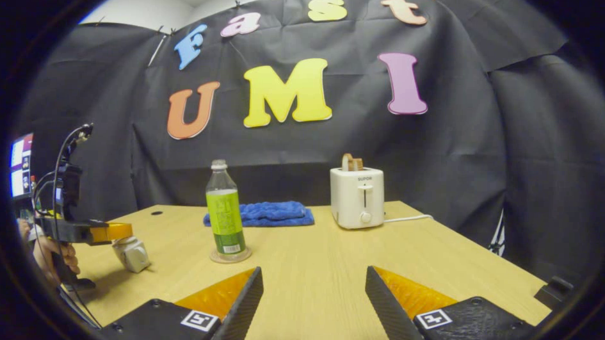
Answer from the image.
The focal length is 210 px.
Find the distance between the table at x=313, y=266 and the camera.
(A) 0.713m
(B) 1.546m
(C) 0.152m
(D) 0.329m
(D) 0.329m
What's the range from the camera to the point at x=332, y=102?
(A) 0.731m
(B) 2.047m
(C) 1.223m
(A) 0.731m
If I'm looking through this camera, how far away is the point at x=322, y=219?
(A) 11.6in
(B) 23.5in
(B) 23.5in
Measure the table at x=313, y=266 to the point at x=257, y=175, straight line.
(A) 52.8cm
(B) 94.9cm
(A) 52.8cm
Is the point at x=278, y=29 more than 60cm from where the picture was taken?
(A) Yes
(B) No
(A) Yes
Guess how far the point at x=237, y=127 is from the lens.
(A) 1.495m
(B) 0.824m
(B) 0.824m
